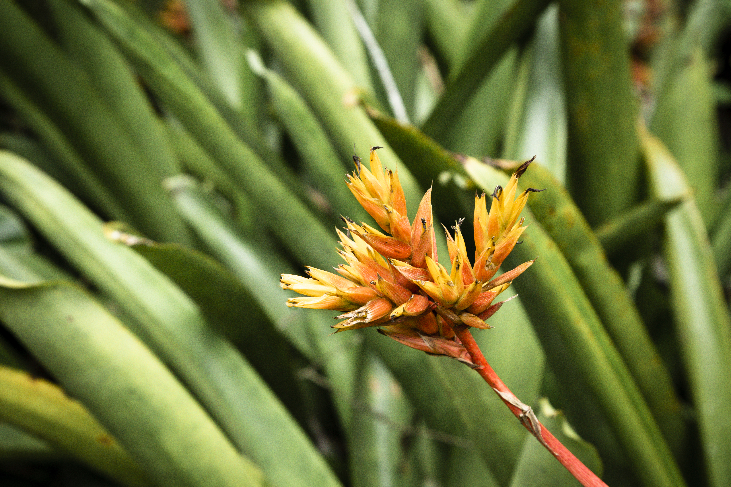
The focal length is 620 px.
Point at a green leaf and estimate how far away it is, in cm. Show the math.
Location: (608, 298)
Edges: (534, 167), (685, 439)
Size in pixels = sqrt((685 - 534)^2 + (439 - 167)^2) = 311 px
Actual size: about 18.0 cm
Distance from the camera = focal length * actual size / size in pixels = 620 * 18.0 / 311 = 35.9 cm
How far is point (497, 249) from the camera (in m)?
0.163
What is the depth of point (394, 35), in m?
0.501
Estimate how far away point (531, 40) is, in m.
0.461
